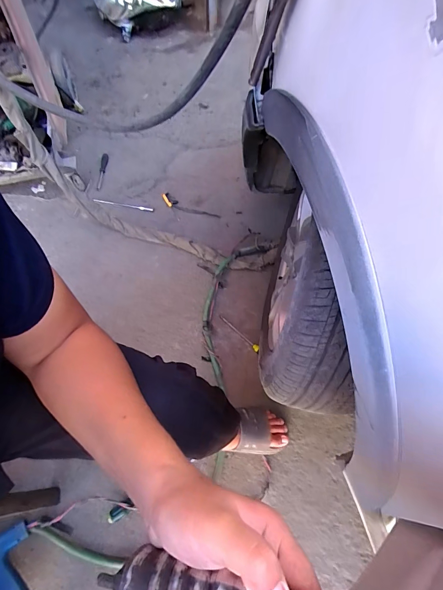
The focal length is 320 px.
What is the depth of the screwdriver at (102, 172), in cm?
126.7
